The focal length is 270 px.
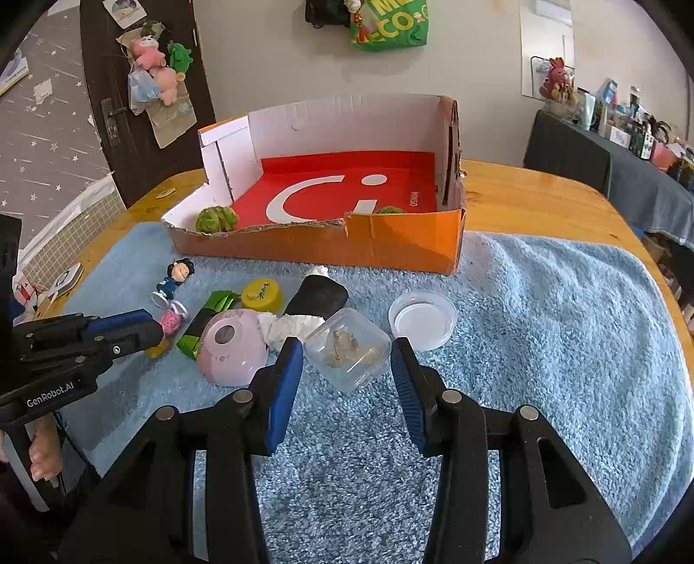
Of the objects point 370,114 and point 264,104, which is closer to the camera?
point 370,114

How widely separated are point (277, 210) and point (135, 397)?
0.24 m

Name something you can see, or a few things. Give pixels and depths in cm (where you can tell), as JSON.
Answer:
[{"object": "open orange cardboard box", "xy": [391, 243], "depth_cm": 17.1}, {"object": "wooden table", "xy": [542, 200], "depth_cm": 27.0}, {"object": "yellow cap", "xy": [261, 295], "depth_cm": 18.0}, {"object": "clear plastic container", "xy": [349, 347]}, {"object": "blue towel", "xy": [564, 326], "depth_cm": 13.4}, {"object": "dark-haired figurine", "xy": [174, 282], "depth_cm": 21.1}]

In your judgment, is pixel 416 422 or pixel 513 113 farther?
pixel 513 113

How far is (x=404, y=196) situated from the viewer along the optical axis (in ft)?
0.91

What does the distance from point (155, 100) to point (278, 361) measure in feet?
4.85

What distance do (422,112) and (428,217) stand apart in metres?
0.21

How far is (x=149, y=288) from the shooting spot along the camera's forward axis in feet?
0.73

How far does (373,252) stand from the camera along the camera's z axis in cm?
18.3

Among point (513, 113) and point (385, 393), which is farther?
point (513, 113)

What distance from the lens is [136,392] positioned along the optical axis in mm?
138

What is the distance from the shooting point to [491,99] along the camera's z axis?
0.88 meters

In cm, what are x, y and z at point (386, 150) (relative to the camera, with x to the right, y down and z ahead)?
(5.5, -16.7, 32.0)

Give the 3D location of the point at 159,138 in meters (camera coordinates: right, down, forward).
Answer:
(-0.966, -0.731, 1.003)

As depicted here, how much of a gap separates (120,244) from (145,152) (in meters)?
1.09

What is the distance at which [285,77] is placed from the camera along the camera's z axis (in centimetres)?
109.1

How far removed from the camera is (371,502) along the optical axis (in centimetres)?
9.0

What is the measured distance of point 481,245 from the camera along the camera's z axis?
0.671 feet
